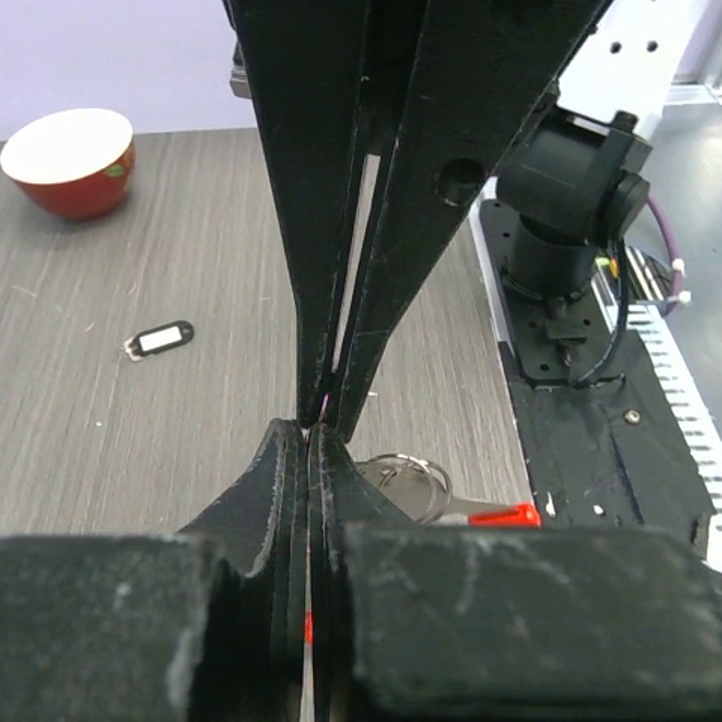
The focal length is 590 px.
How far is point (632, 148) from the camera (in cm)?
33.2
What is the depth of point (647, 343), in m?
0.432
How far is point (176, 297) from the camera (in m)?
0.487
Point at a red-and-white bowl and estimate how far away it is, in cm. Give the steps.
Location: (68, 158)
Edge pixels: (0, 163), (133, 163)
Apparent size = 133 - 0 = 133 px
Actual size: about 11.5 cm
Distance = focal length * actual size / apparent size = 590 * 11.5 / 133 = 51.0 cm
